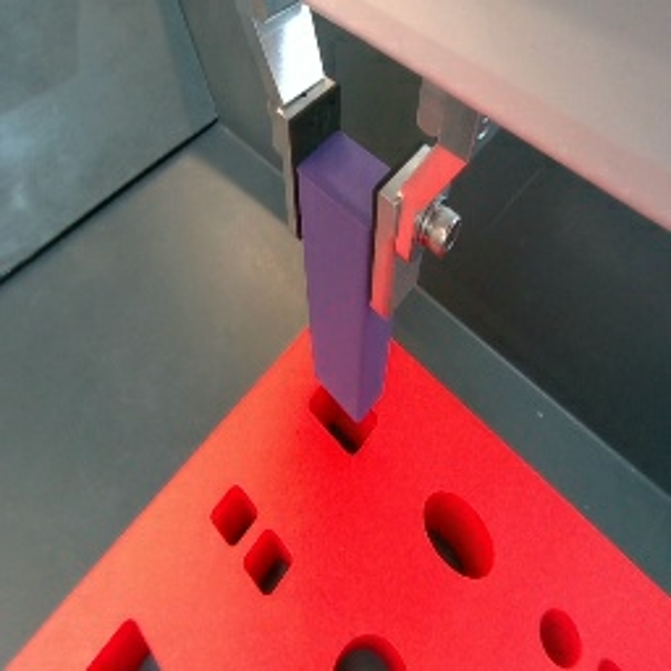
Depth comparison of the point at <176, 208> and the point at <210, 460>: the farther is the point at <176, 208>.
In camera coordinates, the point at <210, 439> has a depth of 22.3 cm.
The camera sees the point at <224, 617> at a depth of 18.5 cm.
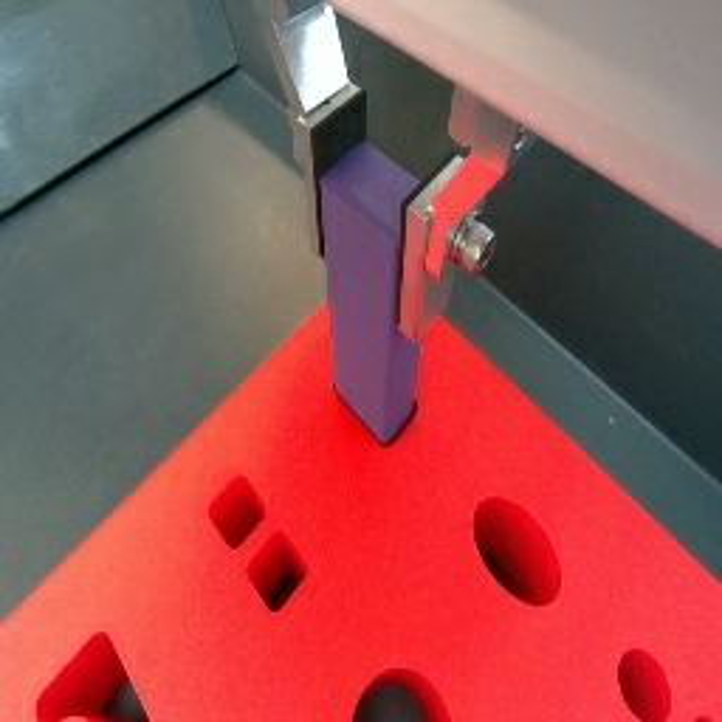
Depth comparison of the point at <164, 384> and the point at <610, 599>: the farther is the point at <164, 384>.
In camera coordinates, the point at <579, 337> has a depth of 26.7 cm.
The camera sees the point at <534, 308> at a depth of 28.0 cm.
